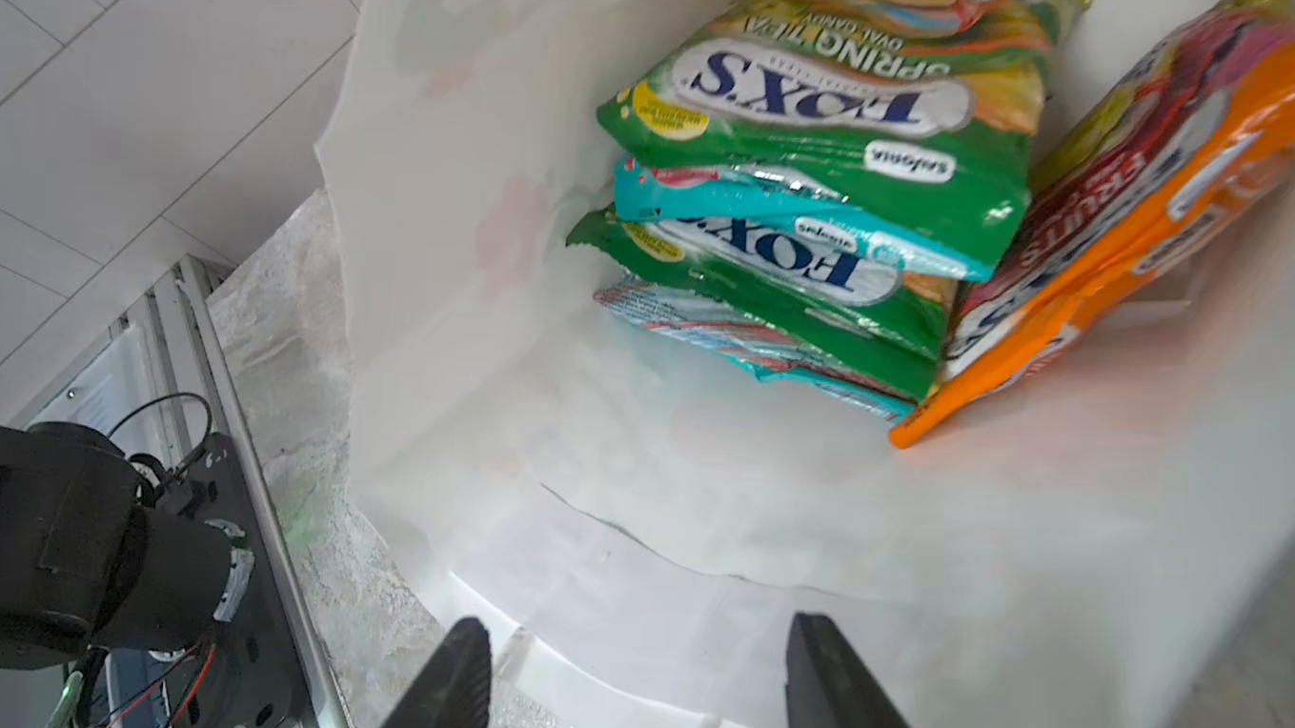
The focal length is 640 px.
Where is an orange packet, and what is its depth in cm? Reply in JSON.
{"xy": [1194, 133], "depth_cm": 16.5}
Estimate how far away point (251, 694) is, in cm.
33.3
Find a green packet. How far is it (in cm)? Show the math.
Location: (844, 304)
Opposite edges: (569, 232), (941, 343)
Size in the image = sqrt((941 - 569)**2 + (343 - 232)**2) = 388 px
Real size ~ 13.3 cm
Depth = focal length * real size / size in the image = 640 * 13.3 / 388 = 21.9 cm
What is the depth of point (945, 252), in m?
0.183
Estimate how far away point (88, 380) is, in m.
0.547
